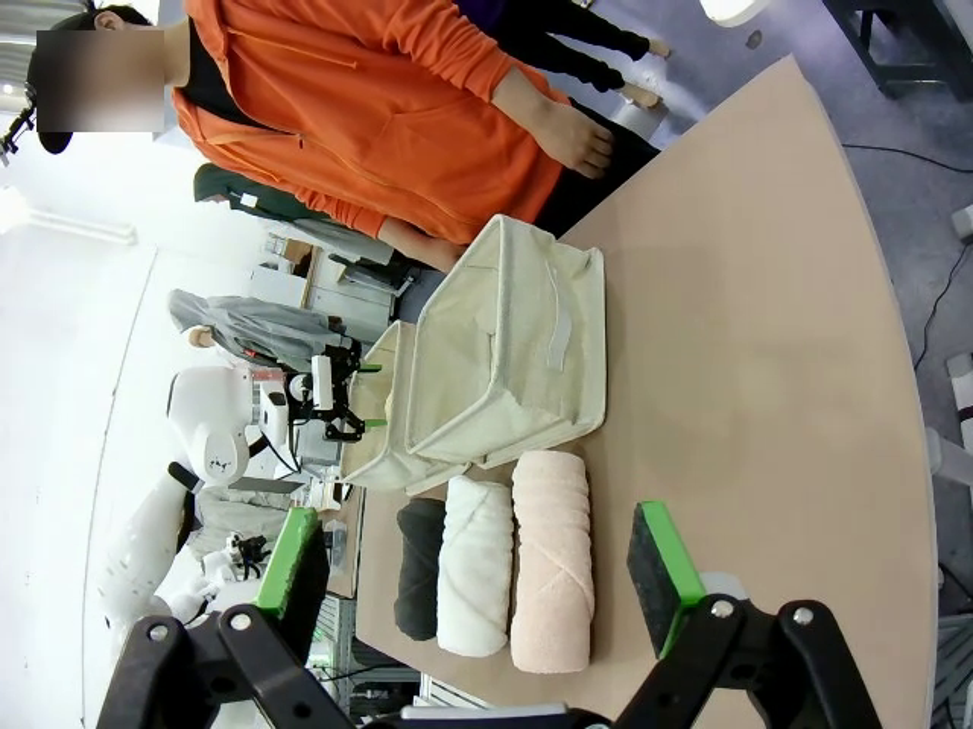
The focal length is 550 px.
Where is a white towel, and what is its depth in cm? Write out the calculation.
Location: (475, 567)
Edges: (438, 564), (510, 569)
Span in pixels = √((510 - 438)² + (569 - 564)²) = 72 px
Real span ≈ 8.7 cm
Distance from the camera = focal length × real span / span in pixels = 550 × 8.7 / 72 = 66.5 cm
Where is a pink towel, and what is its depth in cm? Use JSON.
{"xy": [551, 561], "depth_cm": 49.1}
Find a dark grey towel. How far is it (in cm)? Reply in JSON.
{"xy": [418, 570], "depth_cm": 75.5}
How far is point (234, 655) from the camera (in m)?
0.082
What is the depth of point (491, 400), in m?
0.513
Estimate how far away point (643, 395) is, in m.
0.511
